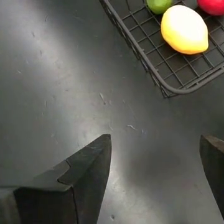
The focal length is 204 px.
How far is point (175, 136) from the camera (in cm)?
30.0
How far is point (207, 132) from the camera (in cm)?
29.9
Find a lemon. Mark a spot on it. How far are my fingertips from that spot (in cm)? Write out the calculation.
Where the fingertips would meet: pixel (161, 145), depth ≈ 10.9 cm
Lemon: pixel (185, 29), depth ≈ 27.8 cm
Ahead = object depth - fingertip depth = 27.8 - 10.9 = 16.9 cm
Right of the fingertips ≈ 5.0 cm
Down from the fingertips ≈ -13.1 cm
Straight-line distance = sqrt(ahead^2 + right^2 + down^2) = sqrt(16.9^2 + 5.0^2 + (-13.1)^2) = 22.0 cm
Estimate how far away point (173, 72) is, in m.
0.318
